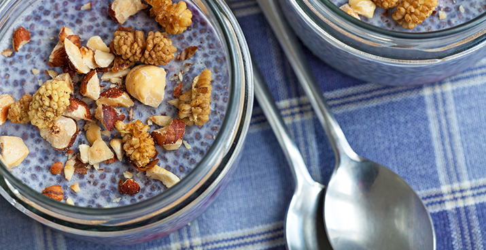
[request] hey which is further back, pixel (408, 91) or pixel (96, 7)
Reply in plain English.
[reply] I'd go with pixel (408, 91).
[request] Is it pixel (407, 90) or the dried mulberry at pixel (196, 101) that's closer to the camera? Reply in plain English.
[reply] the dried mulberry at pixel (196, 101)
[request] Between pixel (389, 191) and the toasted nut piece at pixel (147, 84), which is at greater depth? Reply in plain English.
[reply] Pixel (389, 191) is farther.
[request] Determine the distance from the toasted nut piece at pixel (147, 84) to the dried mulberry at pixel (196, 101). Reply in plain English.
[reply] Estimated: 1.7 centimeters.
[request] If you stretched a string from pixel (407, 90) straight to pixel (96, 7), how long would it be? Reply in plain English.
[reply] That's roughly 12.2 centimeters.
